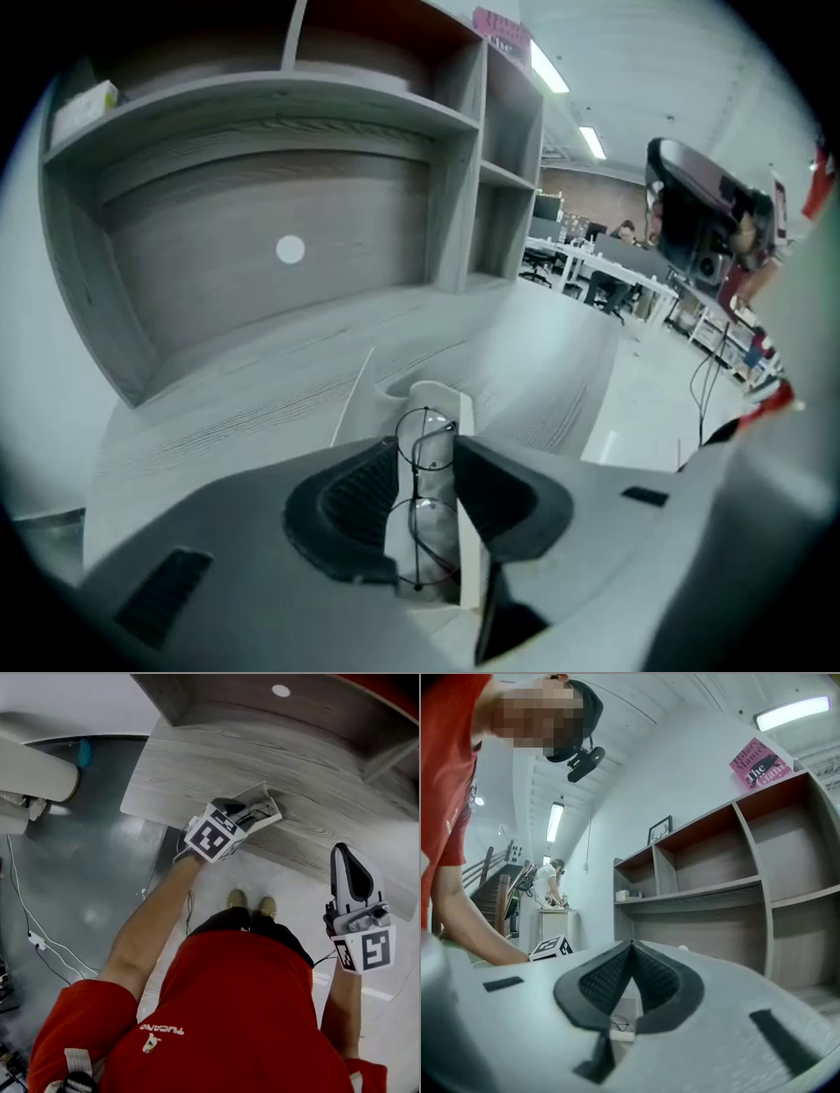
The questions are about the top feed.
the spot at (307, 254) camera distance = 311 millimetres.
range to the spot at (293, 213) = 261 millimetres.
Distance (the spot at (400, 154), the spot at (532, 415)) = 481 millimetres.
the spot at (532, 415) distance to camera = 179 millimetres.
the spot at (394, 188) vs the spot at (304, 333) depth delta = 71 millimetres.
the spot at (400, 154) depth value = 303 millimetres.
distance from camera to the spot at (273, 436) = 140 millimetres.
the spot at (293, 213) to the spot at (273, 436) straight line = 328 millimetres.
